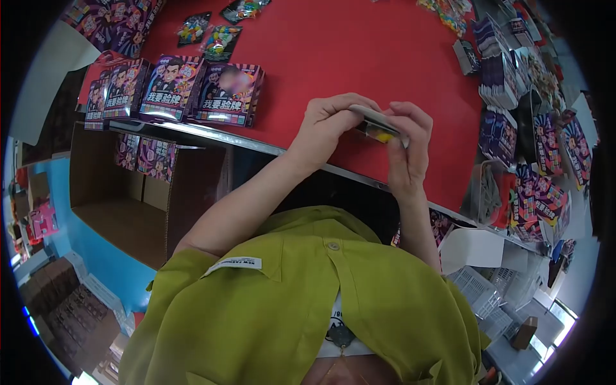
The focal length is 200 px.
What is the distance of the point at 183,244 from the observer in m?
0.243

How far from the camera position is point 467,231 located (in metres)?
0.682

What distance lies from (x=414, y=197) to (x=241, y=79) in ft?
0.943

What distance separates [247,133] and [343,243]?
0.733 ft

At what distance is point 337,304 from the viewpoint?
16.6 centimetres

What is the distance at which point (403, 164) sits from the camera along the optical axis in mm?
200

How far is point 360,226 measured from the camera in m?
0.342

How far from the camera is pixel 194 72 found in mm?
202

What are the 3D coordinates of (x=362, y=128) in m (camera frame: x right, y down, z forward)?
(0.068, -0.075, 0.216)

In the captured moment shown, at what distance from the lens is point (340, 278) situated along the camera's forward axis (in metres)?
0.175

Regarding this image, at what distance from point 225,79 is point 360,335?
14.06 inches

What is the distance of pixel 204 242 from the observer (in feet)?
0.787

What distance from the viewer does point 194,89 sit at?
0.218 metres

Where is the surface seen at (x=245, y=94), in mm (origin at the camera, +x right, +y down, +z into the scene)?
(-83, -139, 247)

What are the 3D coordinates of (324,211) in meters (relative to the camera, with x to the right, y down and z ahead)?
(0.034, 0.032, 0.333)
